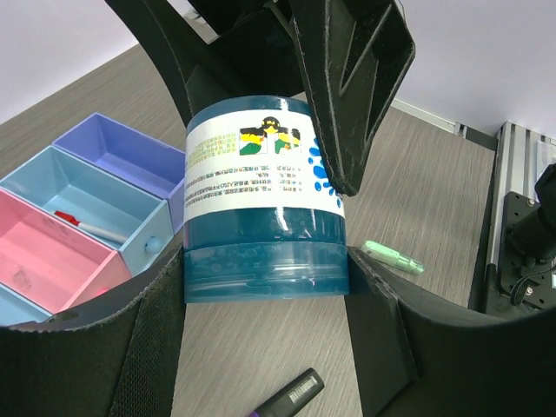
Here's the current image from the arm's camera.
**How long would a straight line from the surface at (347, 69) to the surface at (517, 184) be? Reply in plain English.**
I get 602 mm.

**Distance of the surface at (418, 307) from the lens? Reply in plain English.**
The depth is 81 mm.

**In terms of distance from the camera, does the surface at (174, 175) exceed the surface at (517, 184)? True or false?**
false

